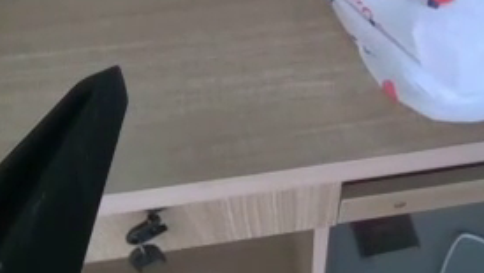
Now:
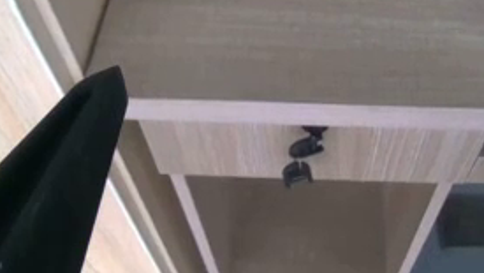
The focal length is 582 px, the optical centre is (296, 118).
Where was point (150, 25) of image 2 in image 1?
out of view
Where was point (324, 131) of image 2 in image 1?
[161, 212]
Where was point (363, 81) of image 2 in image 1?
[190, 155]
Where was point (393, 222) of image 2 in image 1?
[299, 251]
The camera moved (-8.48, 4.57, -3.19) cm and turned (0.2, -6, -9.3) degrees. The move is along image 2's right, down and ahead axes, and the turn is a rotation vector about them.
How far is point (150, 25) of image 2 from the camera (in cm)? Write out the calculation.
Same point in image 1: out of view, so can't triangulate
Depth ≈ 46.5 cm
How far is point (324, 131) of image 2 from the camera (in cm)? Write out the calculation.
Same point in image 1: (161, 212)
Lens distortion: small
With the camera's turn undone = (161, 212) rotated by (-0.2, 6, 9.3) degrees = (210, 194)
Disparity in x = 210 − 324 = -114 px
Pixels from centre = 210 − 296 = -86 px
Depth = (focal length × move right − pixels from centre × move ahead) ÷ disparity = (582 × (-8.48) − (-86) × (-3.19)) ÷ (-114) = (-4935.36 − 274.34) ÷ (-114) = -5209.7 ÷ (-114) = 45.7 cm
